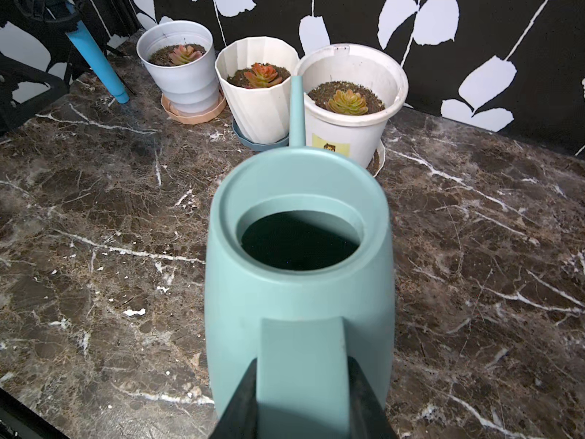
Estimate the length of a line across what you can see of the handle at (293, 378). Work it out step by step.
Real size ≈ 2.6 cm
Edge pixels: (256, 379), (348, 377)
Size in the image = sqrt((348 - 256)^2 + (379 - 377)^2) = 92 px
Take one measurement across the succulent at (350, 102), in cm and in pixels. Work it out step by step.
Real size ≈ 5.9 cm
Edge pixels: (327, 102), (365, 102)
Size in the image = 365 - 327 = 38 px
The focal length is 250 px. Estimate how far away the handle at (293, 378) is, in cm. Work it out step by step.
Distance from the camera = focal length * real size / size in the image = 250 * 2.6 / 92 = 7.1 cm
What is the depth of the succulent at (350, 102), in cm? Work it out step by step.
Distance from the camera = focal length * real size / size in the image = 250 * 5.9 / 38 = 38.8 cm
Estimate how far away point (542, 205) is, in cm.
43.6
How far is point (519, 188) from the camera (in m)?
0.452
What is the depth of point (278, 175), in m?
0.104
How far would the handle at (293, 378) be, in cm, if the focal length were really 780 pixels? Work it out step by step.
Distance from the camera = focal length * real size / size in the image = 780 * 2.6 / 92 = 22.0 cm
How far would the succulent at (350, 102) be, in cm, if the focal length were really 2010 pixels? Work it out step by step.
Distance from the camera = focal length * real size / size in the image = 2010 * 5.9 / 38 = 312.1 cm
